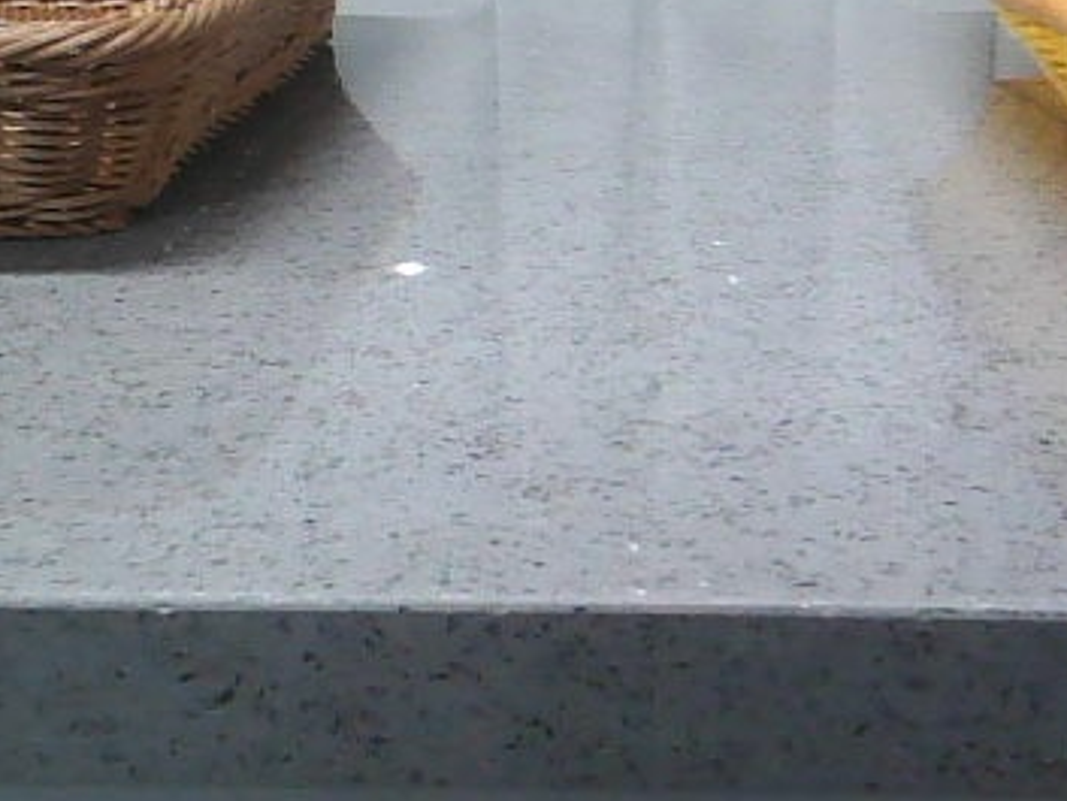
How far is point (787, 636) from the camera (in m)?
0.251
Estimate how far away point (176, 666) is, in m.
0.256
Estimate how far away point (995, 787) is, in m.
0.262
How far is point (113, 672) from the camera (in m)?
0.257
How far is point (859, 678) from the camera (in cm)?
25.4
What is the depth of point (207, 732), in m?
0.262
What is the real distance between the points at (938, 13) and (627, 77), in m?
0.180
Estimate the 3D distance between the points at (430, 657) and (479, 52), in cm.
65.2
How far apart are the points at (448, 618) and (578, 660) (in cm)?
2.3
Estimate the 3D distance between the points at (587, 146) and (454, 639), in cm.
64.7
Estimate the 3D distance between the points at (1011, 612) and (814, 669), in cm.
3.5
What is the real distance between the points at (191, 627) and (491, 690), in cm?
5.2
